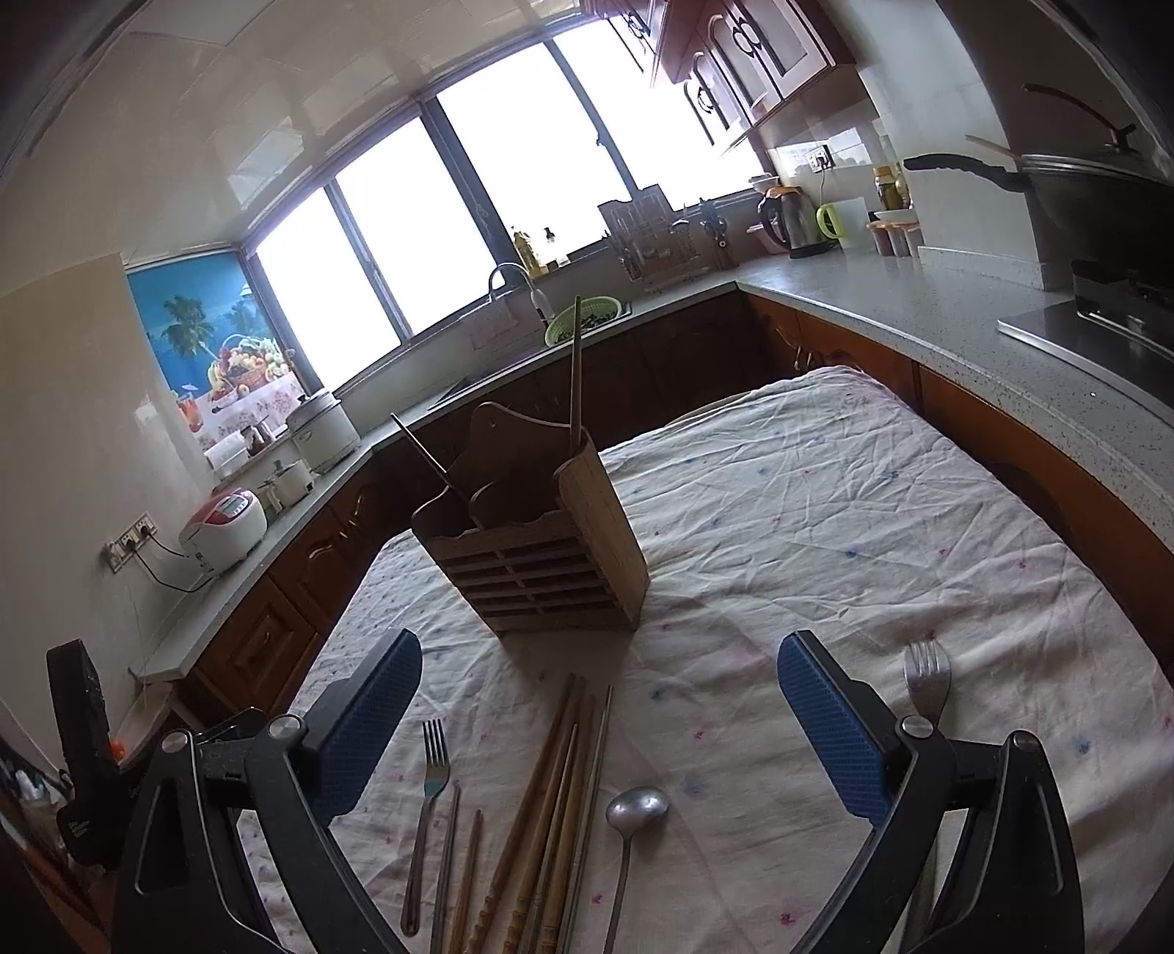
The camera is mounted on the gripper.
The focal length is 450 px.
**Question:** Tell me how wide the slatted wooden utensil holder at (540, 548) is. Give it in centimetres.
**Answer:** The physical width of the slatted wooden utensil holder at (540, 548) comes out to 19.2cm.

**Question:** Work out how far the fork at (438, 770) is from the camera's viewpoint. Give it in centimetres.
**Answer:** Looking through the camera, the fork at (438, 770) is about 28.7cm away.

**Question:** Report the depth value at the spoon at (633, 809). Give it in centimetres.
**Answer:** The depth of the spoon at (633, 809) is 21.0cm.

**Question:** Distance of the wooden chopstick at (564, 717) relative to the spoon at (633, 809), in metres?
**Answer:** The actual distance between the spoon at (633, 809) and the wooden chopstick at (564, 717) is close to 0.094m.

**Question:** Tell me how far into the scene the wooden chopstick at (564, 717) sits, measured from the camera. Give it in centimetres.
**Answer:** The camera is separated from the wooden chopstick at (564, 717) by 29.1cm.

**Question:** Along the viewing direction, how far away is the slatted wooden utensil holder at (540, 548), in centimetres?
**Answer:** The camera sees the slatted wooden utensil holder at (540, 548) at a depth of 31.6cm.

